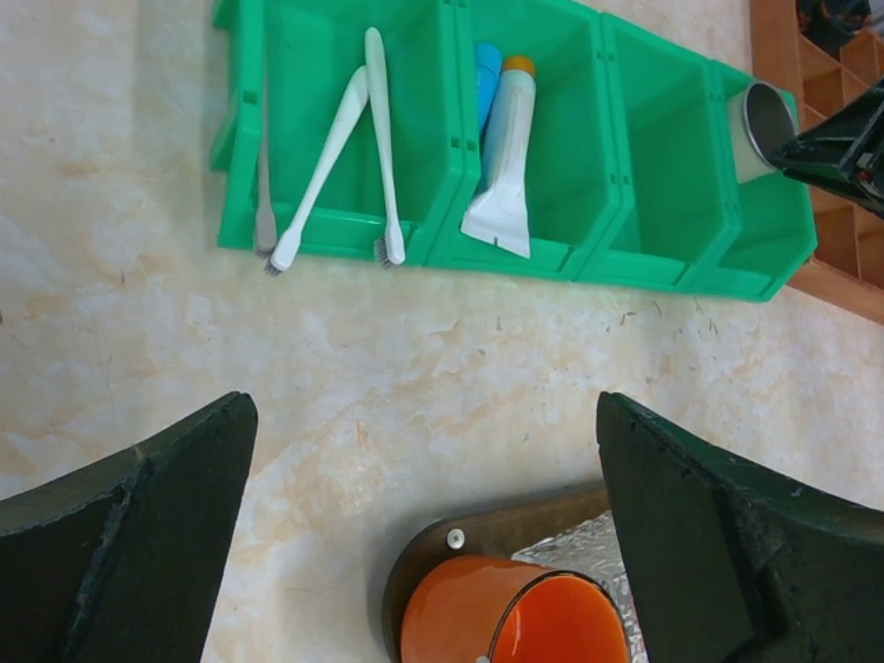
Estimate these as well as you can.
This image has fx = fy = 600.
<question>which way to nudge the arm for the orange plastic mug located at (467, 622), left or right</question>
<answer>Right, I think.</answer>
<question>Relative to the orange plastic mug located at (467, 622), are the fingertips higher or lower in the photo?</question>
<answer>The fingertips are higher in the photo.</answer>
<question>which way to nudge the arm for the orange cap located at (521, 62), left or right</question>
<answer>Right, I think.</answer>
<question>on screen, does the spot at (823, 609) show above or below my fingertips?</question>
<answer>In the image, the spot at (823, 609) is below the fingertips.</answer>
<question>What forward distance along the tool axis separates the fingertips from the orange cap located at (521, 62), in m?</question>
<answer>0.341 m along the approach axis.</answer>
